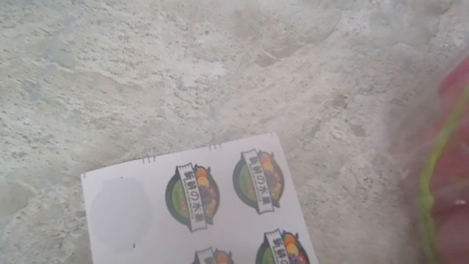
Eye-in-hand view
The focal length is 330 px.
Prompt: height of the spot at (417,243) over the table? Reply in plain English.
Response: It's 0 mm up.

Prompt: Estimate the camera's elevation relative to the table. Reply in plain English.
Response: It's 114 mm up.

